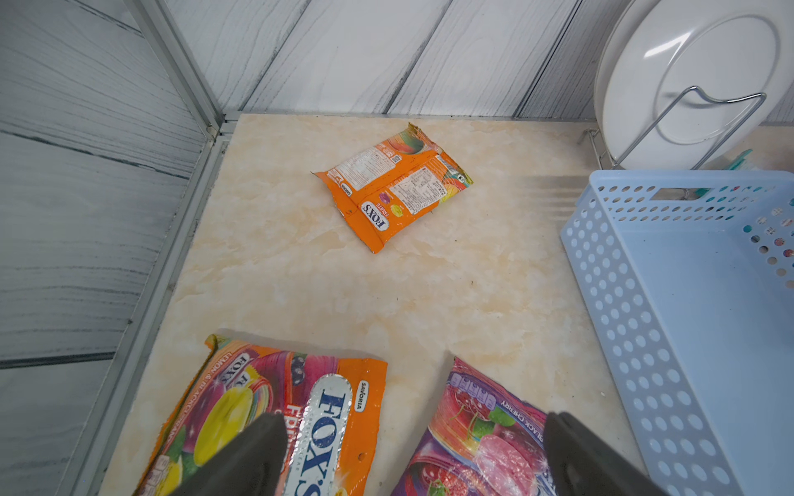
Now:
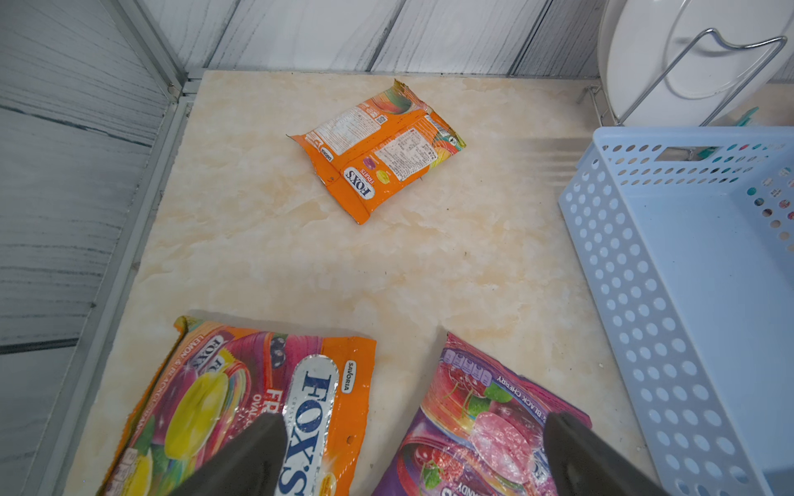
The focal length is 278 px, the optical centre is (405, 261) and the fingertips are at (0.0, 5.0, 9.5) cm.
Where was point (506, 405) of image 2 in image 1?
[510, 428]
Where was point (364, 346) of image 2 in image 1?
[376, 368]
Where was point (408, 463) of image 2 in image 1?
[415, 481]
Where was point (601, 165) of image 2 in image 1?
[598, 204]
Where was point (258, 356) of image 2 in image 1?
[280, 373]
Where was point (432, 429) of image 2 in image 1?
[439, 449]
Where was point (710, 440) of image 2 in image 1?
[706, 470]
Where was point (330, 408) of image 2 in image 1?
[343, 425]
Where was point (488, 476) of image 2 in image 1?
out of view
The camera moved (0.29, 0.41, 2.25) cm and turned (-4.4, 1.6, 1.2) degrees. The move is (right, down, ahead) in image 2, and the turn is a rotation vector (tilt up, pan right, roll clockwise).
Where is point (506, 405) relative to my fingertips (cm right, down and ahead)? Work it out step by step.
Same point in image 1: (510, 428)
Lens distortion: small
Corrected for the turn = (510, 428) rotated by (4.4, -1.6, -1.2) degrees = (500, 397)
Disparity in y = 397 - 405 = -8 px, too small to triangulate
Estimated depth ≈ 21.8 cm
Right of the camera ≈ 7.9 cm
Down from the camera ≈ 10.6 cm
From the fingertips = (right, down, depth) - fingertips = (7.9, 10.6, 21.8) - (0.0, 5.0, 9.5) = (7.9, 5.6, 12.3) cm
Between the fingers? no
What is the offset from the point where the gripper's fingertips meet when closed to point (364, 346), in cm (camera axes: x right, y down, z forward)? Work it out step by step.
Same point in image 1: (376, 368)
Lens distortion: small
Corrected for the turn = (376, 368) rotated by (4.4, -1.6, -1.2) degrees = (371, 345)
Disparity in x = 371 - 364 = 7 px, too small to triangulate
Estimated depth ≈ 23.1 cm
Right of the camera ≈ -3.5 cm
Down from the camera ≈ 6.7 cm
From the fingertips = (right, down, depth) - fingertips = (-3.5, 6.7, 23.1) - (0.0, 5.0, 9.5) = (-3.5, 1.7, 13.6) cm
Between the fingers? no
